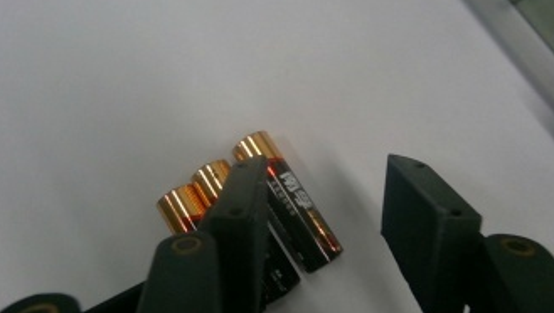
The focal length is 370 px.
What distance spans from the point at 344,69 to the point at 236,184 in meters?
0.075

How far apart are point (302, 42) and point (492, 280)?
0.356 ft

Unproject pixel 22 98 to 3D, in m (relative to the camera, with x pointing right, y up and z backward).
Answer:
(-0.100, 0.023, -0.148)

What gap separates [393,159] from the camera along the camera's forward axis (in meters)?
0.095

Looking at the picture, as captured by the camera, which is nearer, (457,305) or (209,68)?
(457,305)

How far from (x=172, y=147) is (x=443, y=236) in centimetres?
10.2

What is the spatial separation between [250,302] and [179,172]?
7.4 centimetres

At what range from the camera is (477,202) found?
12.5cm

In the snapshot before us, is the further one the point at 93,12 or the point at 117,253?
the point at 93,12

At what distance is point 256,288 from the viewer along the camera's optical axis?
7.6cm

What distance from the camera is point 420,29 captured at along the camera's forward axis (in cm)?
13.9

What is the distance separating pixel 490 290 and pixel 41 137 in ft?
0.510

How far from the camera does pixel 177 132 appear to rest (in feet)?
0.459

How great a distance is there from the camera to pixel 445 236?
6.9 centimetres

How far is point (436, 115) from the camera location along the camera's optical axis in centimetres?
13.2

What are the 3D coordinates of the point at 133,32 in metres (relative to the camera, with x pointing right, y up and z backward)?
(-0.057, 0.049, -0.150)

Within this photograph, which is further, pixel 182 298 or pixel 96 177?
pixel 96 177

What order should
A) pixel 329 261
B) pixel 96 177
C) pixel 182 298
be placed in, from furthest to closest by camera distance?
pixel 96 177 > pixel 329 261 > pixel 182 298

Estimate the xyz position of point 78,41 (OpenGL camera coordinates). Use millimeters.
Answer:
(-79, 46, -151)

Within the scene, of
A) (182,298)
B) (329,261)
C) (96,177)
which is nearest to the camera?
(182,298)

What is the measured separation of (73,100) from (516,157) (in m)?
0.167

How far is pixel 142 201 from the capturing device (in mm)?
136

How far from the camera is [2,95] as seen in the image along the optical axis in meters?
0.149
